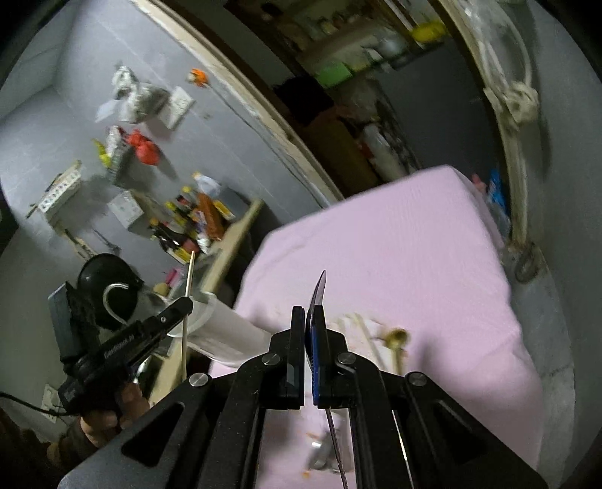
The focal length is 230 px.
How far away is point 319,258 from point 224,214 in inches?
22.90

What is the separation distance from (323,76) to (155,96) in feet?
4.20

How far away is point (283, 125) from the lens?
0.67 metres

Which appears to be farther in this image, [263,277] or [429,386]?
[263,277]

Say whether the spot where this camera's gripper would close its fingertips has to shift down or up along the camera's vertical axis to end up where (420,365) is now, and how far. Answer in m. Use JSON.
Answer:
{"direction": "down", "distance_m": 0.073}

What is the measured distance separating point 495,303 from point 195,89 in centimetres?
90.3

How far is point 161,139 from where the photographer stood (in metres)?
0.73

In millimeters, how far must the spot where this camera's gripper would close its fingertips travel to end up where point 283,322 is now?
234

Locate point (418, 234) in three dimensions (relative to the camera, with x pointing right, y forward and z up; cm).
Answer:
(16.2, 29.3, 2.7)

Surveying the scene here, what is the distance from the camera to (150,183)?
0.92 meters

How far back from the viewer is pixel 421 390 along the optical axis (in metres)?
0.06

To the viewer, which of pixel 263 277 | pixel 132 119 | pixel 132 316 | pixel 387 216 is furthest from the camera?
pixel 132 316

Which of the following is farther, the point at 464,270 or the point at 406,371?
the point at 464,270

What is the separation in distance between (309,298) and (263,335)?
89 mm

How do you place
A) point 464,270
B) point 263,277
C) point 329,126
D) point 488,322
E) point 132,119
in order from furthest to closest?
point 329,126 → point 132,119 → point 263,277 → point 464,270 → point 488,322

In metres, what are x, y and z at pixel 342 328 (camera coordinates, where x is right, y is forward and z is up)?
(0.051, 0.275, -0.093)

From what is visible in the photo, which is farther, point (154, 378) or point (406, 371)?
point (154, 378)

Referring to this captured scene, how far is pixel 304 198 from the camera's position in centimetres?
83.7

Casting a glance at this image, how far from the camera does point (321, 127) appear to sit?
1.40m

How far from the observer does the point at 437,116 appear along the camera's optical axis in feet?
2.45

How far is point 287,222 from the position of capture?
0.94 metres

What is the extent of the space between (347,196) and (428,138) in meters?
0.49

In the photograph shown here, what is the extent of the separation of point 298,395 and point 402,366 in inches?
7.03

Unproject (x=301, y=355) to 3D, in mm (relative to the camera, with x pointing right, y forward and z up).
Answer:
(0, 83, -39)

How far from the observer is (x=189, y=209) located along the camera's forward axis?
3.044ft

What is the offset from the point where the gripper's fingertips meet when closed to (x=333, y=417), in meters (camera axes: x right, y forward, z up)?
(0.031, 0.067, -0.134)

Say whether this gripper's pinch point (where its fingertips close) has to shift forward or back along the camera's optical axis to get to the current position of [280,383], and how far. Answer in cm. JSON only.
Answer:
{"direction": "back", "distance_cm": 5.7}
